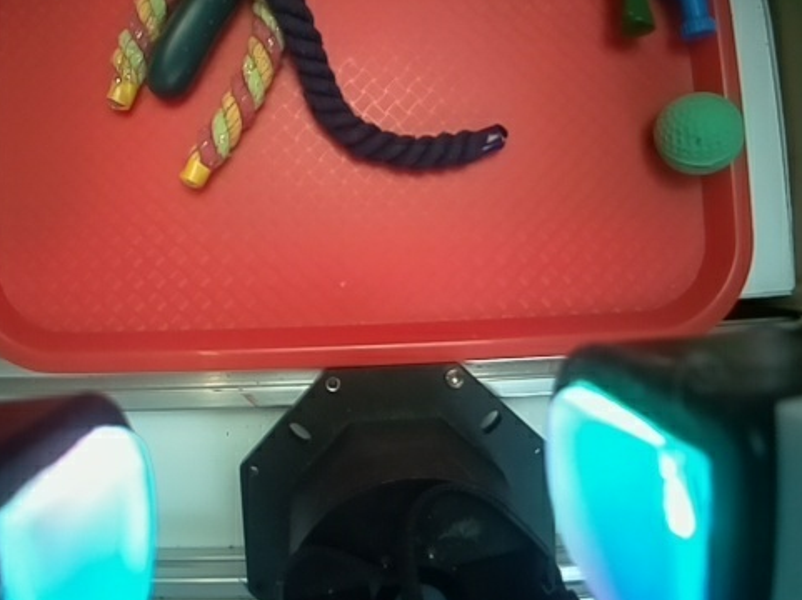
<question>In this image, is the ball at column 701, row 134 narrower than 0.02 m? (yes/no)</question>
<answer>no</answer>
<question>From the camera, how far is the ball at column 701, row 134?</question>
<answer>10 in</answer>
